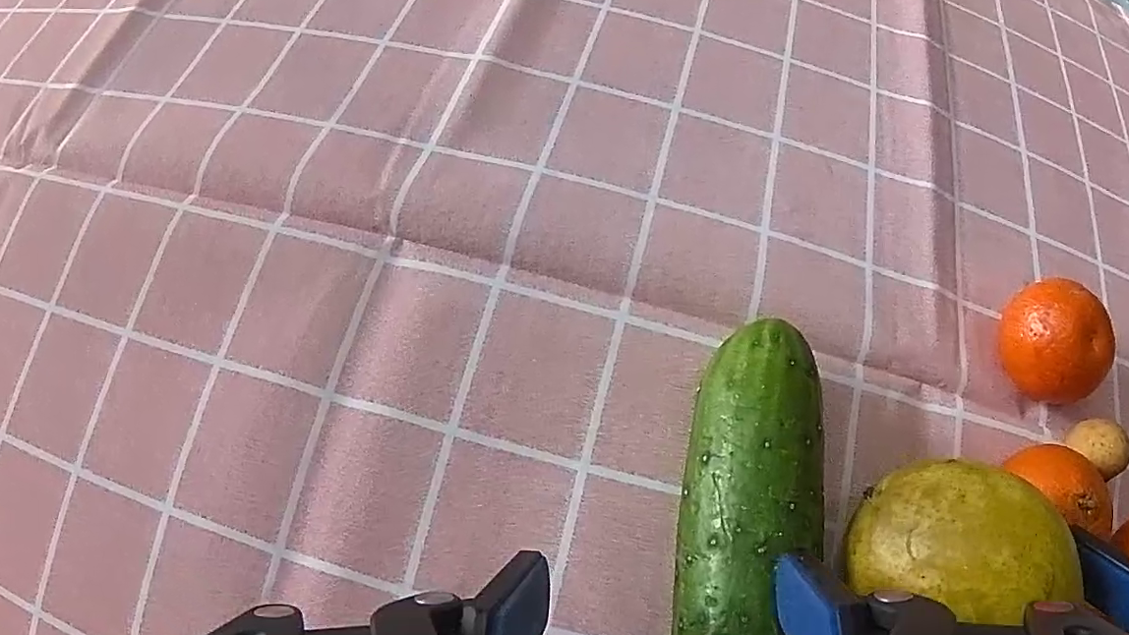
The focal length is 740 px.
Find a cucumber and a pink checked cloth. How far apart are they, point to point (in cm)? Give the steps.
Cucumber: at (753, 465), depth ~ 17.7 cm
Pink checked cloth: at (332, 190), depth ~ 21.3 cm
Difference in the image plane ~ 15.3 cm
Depth difference = 21.3 - 17.7 = 3.6 cm
Distance = sqrt(difference in the image plane**2 + depth difference**2) = sqrt(15.3**2 + 3.6**2) = 15.7 cm
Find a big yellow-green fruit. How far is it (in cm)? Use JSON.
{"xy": [966, 536], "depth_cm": 15.7}
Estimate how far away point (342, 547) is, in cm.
18.1
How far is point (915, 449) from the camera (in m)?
0.224
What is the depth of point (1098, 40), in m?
0.343
